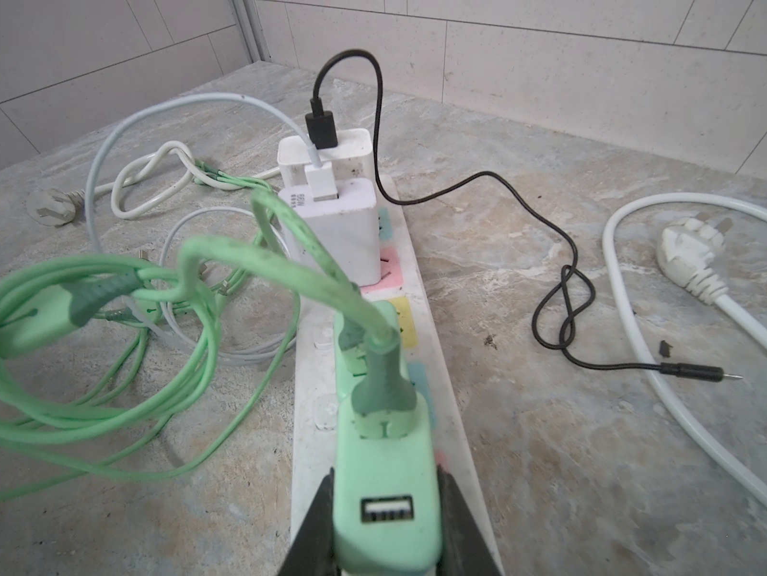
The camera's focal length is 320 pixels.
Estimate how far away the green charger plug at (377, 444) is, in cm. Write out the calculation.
Actual size: about 2.4 cm
Endpoints: (337, 444), (432, 444)
Apparent size = 432 - 337 = 95 px
Depth = focal length * actual size / apparent size = 320 * 2.4 / 95 = 8.1 cm
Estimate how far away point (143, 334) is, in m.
0.23
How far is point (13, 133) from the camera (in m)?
0.44
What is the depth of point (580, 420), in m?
0.17
